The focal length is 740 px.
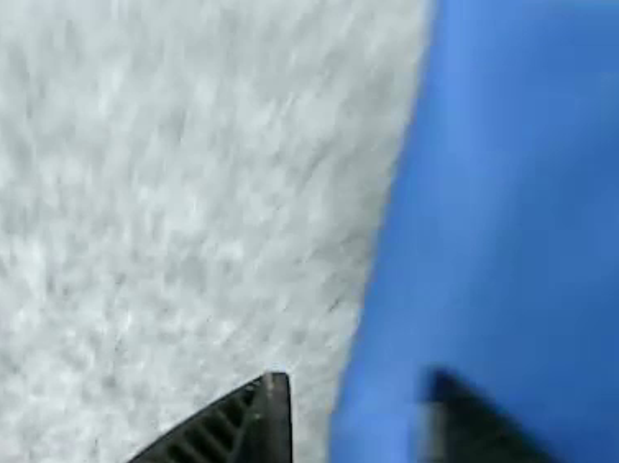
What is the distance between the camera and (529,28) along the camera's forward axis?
0.143 meters

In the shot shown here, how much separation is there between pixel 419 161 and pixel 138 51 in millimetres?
58

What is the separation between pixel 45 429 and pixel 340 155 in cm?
8.3

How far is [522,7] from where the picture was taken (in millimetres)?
143

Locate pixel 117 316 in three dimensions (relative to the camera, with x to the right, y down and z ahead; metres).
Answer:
(-0.039, 0.017, 0.152)

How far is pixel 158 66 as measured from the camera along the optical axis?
14.5cm

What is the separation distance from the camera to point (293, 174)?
0.489 ft

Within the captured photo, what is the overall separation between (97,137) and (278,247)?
0.134ft

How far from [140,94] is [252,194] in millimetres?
28

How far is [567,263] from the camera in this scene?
14.3 cm

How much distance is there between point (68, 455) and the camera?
6.13 inches

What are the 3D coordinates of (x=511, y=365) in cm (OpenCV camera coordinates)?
(3.8, 2.5, 14.1)

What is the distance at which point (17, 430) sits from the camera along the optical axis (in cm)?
15.5

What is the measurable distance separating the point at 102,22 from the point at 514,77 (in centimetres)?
7.8

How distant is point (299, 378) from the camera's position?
0.156m

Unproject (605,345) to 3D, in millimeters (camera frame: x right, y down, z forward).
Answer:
(57, 22, 142)

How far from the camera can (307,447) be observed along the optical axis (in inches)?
6.22

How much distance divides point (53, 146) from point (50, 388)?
0.049 meters
